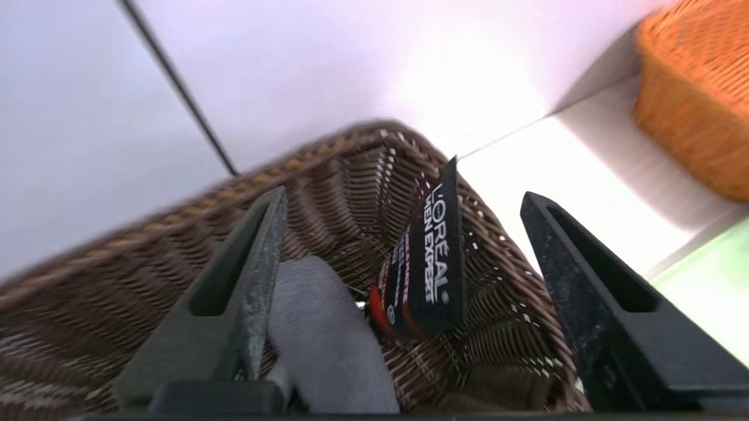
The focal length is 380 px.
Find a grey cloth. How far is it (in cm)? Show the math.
Location: (323, 340)
Edge pixels: (288, 366), (365, 322)
Size in pixels = √((365 - 288)² + (366 - 322)²) = 89 px
Real size ≈ 5.1 cm
Depth = focal length × real size / size in pixels = 380 × 5.1 / 89 = 21.8 cm
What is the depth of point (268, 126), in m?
0.210
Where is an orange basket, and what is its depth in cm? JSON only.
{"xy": [693, 37], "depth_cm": 34.8}
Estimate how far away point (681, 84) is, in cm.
28.2
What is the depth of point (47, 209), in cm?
18.2
